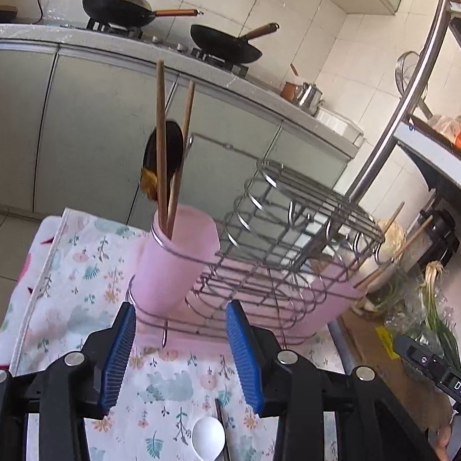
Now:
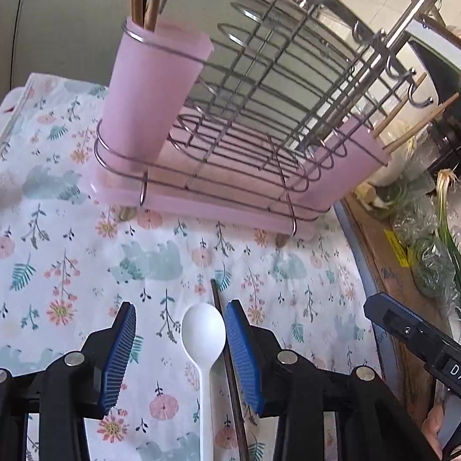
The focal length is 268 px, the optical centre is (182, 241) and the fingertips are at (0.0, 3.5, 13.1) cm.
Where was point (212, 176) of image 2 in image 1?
[218, 325]
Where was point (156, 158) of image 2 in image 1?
[175, 313]
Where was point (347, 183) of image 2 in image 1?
[329, 315]
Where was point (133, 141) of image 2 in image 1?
[158, 305]
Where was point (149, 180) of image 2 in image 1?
[169, 328]
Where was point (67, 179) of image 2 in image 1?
[102, 319]
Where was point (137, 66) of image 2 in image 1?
[162, 264]
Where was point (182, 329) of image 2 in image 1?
[192, 435]
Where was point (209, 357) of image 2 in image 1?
[211, 455]
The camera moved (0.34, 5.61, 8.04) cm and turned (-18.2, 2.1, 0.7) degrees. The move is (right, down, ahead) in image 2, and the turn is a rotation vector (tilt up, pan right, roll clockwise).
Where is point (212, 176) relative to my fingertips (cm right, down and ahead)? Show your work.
In image 1: (218, 325)
Lens distortion: too large to triangulate
Depth ≈ 26.3 cm
Right of the camera = (x - centre x) · depth / focal length = (212 - 182) · 26.3 / 268 = 2.9 cm
Down from the camera = (y - centre y) · depth / focal length = (176 - 241) · 26.3 / 268 = -6.4 cm
Offset = (right, down, depth) - fingertips = (2.9, -6.4, 26.3) - (0.0, 3.5, 13.1) = (2.9, -9.9, 13.2) cm
If I closed now, would that point be between the fingertips? no
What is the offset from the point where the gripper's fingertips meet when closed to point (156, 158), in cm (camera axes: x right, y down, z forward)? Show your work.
In image 1: (175, 313)
Lens distortion: too large to triangulate
Depth ≈ 22.2 cm
Right of the camera ≈ -2.3 cm
Down from the camera ≈ -7.1 cm
Offset = (right, down, depth) - fingertips = (-2.3, -7.1, 22.2) - (0.0, 3.5, 13.1) = (-2.3, -10.6, 9.1) cm
If I closed now, would that point be between the fingertips? no
